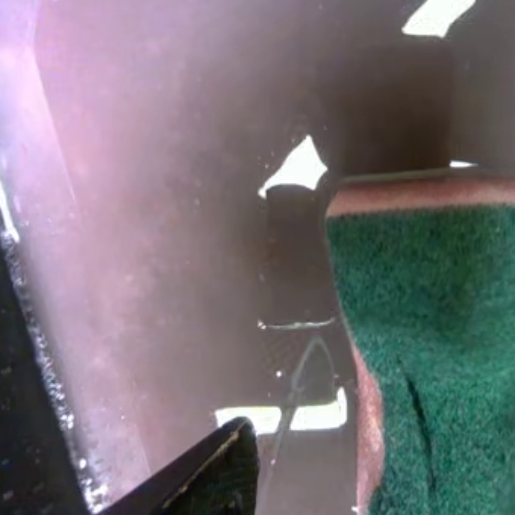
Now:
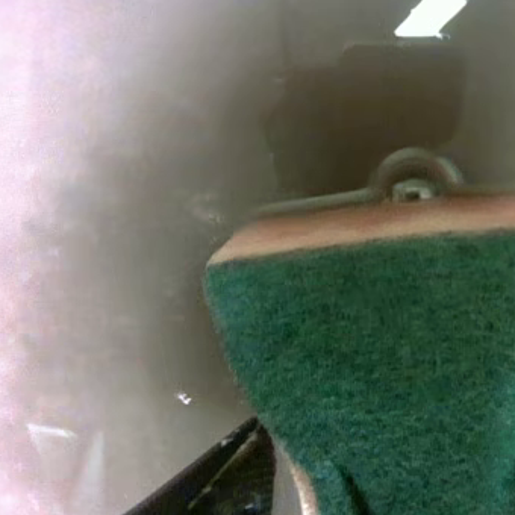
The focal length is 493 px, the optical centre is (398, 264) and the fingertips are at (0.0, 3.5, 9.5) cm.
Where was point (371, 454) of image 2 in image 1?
[434, 362]
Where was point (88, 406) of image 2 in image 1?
[197, 328]
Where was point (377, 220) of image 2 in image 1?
[447, 191]
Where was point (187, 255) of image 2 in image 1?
[285, 211]
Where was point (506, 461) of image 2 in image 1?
out of view
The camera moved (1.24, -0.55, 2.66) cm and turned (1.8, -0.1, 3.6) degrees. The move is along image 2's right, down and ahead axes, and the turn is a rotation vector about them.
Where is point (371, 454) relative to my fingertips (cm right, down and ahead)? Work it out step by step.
Match in image 1: (434, 362)
Lens distortion: small
Corrected for the turn = (434, 362) rotated by (-1.8, 0.1, -3.6) degrees = (442, 376)
Disparity in y = 376 − 454 = -78 px
Pixels from centre = 376 − 264 = 112 px
Depth = (focal length × move down − pixels from centre × move ahead) / disparity = (493 × (-0.55) − 112 × 2.66) / (-78) = (-271.15 − 297.92) / (-78) = -569.07 / (-78) = 7.3 cm
Right of the camera = (x − centre x) × depth / focal length = (371 − 398) × 7.3 / 493 = -0.4 cm
Down from the camera = (y − centre y) × depth / focal length = (454 − 264) × 7.3 / 493 = 2.8 cm
From the fingertips = (right, down, depth) − fingertips = (-0.4, 2.8, 7.3) − (0.0, 3.5, 9.5) = (-0.4, -0.7, -2.2) cm
Is that point where the fingertips would close? maybe
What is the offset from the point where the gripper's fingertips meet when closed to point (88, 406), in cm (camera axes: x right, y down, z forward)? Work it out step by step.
Match in image 1: (197, 328)
Lens distortion: small
Corrected for the turn = (197, 328) rotated by (-1.8, 0.1, -3.6) degrees = (202, 356)
Disparity in x = 202 − 88 = 114 px
Pixels from centre = 202 − 398 = -196 px
Depth = (focal length × move right − pixels from centre × move ahead) / disparity = (493 × 1.24 − (-196) × 2.66) / 114 = (611.32 − (-521.36)) / 114 = 1132.68 / 114 = 9.9 cm
Right of the camera = (x − centre x) × depth / focal length = (88 − 398) × 9.9 / 493 = -6.2 cm
Down from the camera = (y − centre y) × depth / focal length = (406 − 264) × 9.9 / 493 = 2.9 cm
From the fingertips = (right, down, depth) − fingertips = (-6.2, 2.9, 9.9) − (0.0, 3.5, 9.5) = (-6.2, -0.6, 0.4) cm
Is that point where the fingertips would close? no
